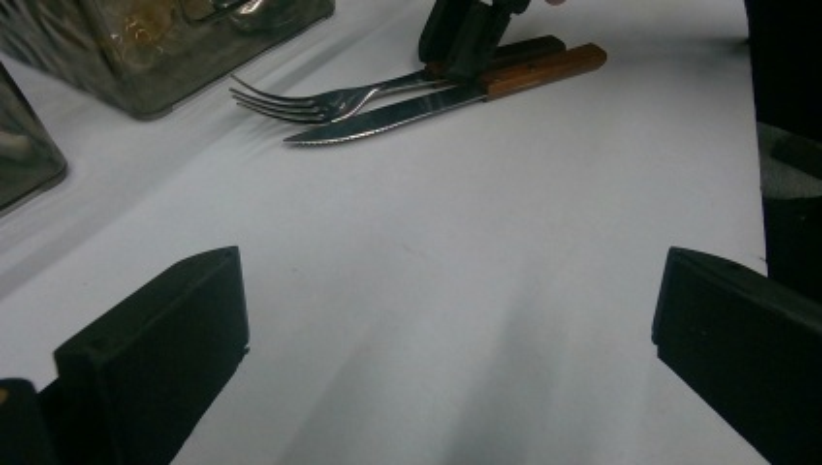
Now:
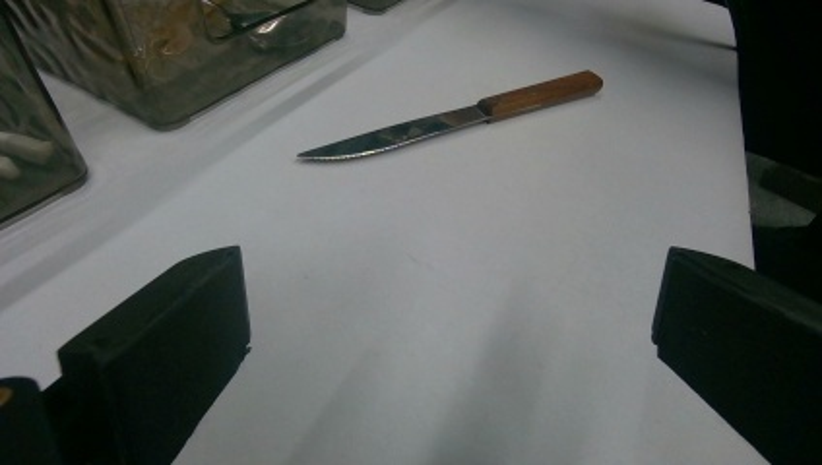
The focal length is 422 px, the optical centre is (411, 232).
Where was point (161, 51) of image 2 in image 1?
[137, 36]
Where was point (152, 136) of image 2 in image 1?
[134, 127]
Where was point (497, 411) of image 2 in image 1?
[494, 405]
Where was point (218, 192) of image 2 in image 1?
[203, 184]
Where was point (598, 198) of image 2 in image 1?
[600, 178]
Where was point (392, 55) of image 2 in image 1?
[384, 33]
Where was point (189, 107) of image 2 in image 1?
[171, 95]
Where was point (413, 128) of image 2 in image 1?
[406, 109]
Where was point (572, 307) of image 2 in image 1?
[573, 293]
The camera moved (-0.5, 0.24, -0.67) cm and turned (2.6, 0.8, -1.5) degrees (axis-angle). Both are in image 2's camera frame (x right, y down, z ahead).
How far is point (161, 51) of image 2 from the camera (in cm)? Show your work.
Match in image 1: (137, 36)
Lens distortion: small
Corrected for the turn = (137, 36) rotated by (-2.6, -0.8, 1.5) degrees = (139, 50)
Shift in x = 139 - 161 = -22 px
Pixels from centre = 139 - 411 = -272 px
Depth = (focal length * move right - pixels from centre * move ahead) / shift = (422 * (-0.5) - (-272) * (-0.67)) / (-22) = (-211 - 182.24) / (-22) = -393.24 / (-22) = 17.9 cm
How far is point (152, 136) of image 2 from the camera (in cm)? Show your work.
Match in image 1: (134, 127)
Lens distortion: small
Corrected for the turn = (134, 127) rotated by (-2.6, -0.8, 1.5) degrees = (131, 139)
Shift in x = 131 - 152 = -21 px
Pixels from centre = 131 - 411 = -280 px
Depth = (focal length * move right - pixels from centre * move ahead) / shift = (422 * (-0.5) - (-280) * (-0.67)) / (-21) = (-211 - 187.6) / (-21) = -398.6 / (-21) = 19.0 cm
